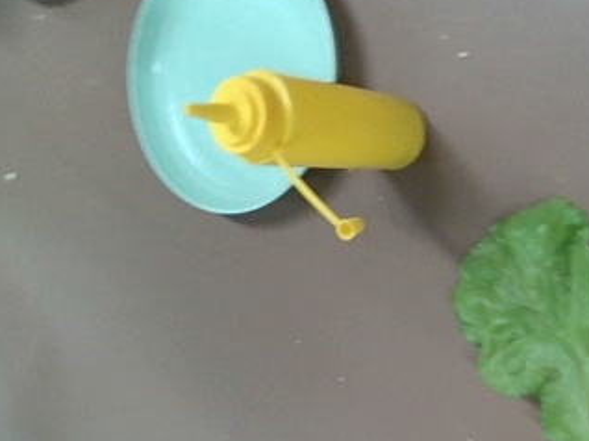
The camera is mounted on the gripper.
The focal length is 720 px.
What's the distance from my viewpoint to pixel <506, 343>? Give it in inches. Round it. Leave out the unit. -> 16
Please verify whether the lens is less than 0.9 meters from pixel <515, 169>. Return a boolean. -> true
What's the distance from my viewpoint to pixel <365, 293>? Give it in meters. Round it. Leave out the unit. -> 0.50
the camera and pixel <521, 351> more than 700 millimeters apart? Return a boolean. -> false
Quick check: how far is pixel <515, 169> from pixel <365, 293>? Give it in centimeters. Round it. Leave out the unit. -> 14
